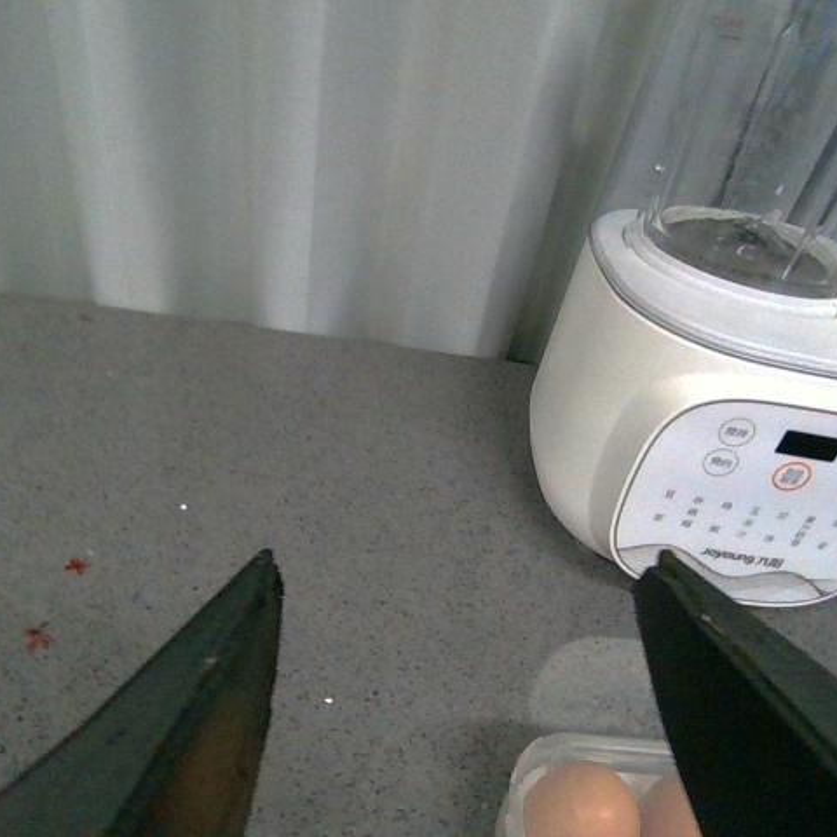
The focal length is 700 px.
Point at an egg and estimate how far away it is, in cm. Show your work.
Position in the image: (581, 801)
Edge pixels: (525, 798), (633, 798)
Size in the image = 633 - 525 = 108 px
True size ≈ 4.1 cm
Depth = focal length × true size / size in the image = 700 × 4.1 / 108 = 26.6 cm
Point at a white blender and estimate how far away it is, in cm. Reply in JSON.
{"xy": [743, 401], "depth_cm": 33.1}
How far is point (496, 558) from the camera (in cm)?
43.6
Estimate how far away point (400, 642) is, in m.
0.37
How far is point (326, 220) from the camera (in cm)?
56.7
